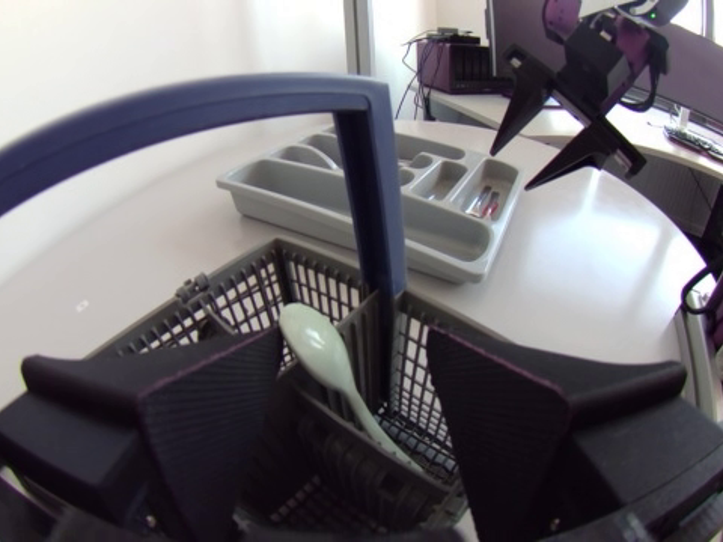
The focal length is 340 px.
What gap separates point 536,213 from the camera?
422mm

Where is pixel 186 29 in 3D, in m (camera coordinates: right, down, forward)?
(-0.382, -0.518, 0.531)

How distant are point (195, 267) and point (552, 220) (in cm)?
45.8

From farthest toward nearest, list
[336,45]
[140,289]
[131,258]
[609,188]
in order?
[336,45], [609,188], [131,258], [140,289]

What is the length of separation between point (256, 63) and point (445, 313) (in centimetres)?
87.1

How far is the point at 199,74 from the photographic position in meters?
0.615

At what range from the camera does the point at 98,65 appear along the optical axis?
40.5 cm

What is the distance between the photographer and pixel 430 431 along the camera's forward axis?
0.622 ft

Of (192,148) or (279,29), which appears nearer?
(192,148)

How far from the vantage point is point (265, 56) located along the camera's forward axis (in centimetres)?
75.5

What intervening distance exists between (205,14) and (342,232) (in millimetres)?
659

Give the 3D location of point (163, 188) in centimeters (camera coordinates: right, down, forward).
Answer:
(-38.6, -15.4, 57.2)

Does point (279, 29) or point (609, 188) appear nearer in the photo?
point (609, 188)

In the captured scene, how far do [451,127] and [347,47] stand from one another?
33.4cm

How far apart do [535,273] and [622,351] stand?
5.05 inches

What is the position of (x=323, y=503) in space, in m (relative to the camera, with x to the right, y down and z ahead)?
(-0.021, 0.136, 0.165)

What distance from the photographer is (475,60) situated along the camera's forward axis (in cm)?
103.2

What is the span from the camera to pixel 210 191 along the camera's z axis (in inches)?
20.97

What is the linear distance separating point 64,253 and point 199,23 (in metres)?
0.564

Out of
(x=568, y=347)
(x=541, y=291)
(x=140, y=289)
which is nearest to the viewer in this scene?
(x=568, y=347)

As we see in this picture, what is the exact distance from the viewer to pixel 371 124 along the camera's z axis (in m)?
0.098

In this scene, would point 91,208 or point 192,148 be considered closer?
point 91,208

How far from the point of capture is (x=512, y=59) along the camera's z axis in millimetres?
236
